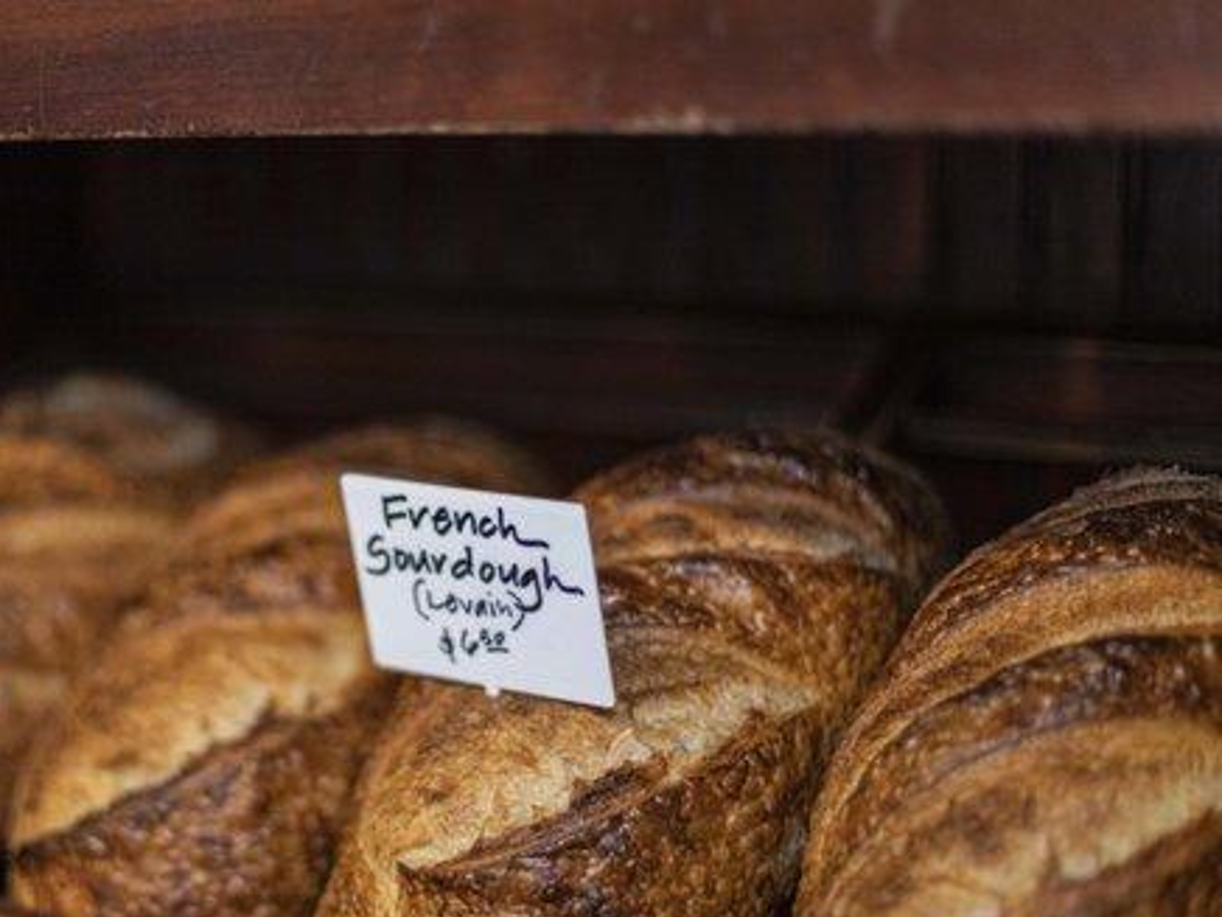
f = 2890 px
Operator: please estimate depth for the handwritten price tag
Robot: The z-distance from the camera to the handwritten price tag is 77.0 cm.
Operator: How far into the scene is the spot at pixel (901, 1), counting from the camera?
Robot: The distance between the camera and the spot at pixel (901, 1) comes out to 62.0 cm.
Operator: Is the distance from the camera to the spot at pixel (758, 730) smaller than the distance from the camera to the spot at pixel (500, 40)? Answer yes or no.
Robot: no
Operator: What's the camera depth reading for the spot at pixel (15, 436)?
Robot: The camera sees the spot at pixel (15, 436) at a depth of 101.9 cm.
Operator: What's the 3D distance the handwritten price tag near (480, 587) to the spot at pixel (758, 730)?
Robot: The segment joining the handwritten price tag near (480, 587) and the spot at pixel (758, 730) has a length of 8.4 cm.
